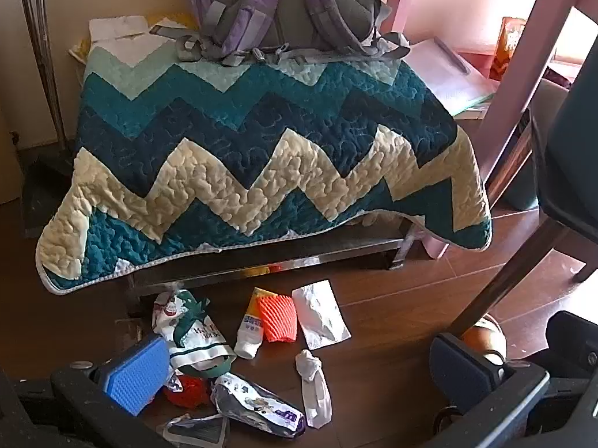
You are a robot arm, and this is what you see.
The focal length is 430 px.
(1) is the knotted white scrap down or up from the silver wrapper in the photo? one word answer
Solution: down
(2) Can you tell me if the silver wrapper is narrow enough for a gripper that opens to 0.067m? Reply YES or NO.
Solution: NO
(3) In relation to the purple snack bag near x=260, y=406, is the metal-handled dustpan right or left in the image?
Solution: left
